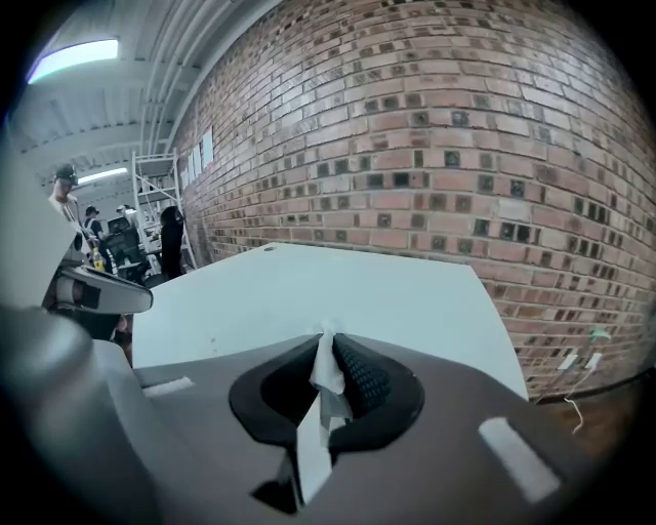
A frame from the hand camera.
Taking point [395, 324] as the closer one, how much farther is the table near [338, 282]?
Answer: I'd say 13 cm.
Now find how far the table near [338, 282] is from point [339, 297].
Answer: ~6 cm
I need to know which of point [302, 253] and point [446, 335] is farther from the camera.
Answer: That would be point [302, 253].
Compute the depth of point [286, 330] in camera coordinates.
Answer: Point [286, 330] sits about 21 cm away.
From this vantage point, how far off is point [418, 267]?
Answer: 38 cm.
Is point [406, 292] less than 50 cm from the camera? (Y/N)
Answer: Y
